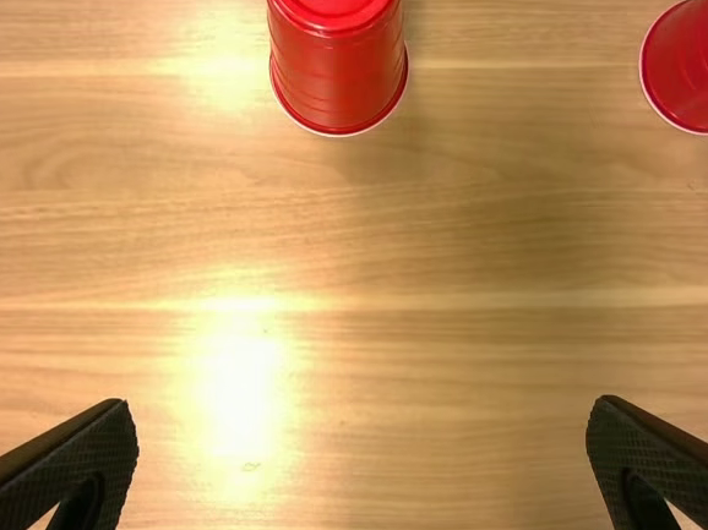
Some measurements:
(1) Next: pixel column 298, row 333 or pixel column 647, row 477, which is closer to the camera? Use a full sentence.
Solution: Of pixel column 647, row 477 and pixel column 298, row 333, the one nearer the lens is pixel column 647, row 477.
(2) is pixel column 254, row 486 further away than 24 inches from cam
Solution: no
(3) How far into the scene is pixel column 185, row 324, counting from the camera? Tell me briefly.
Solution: Pixel column 185, row 324 sits 12.8 inches from the camera.
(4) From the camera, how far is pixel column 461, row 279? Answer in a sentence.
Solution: The distance from the camera to pixel column 461, row 279 comes out to 12.9 inches.
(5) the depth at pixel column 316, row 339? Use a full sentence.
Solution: Measured from the camera, pixel column 316, row 339 is 12.9 inches away.
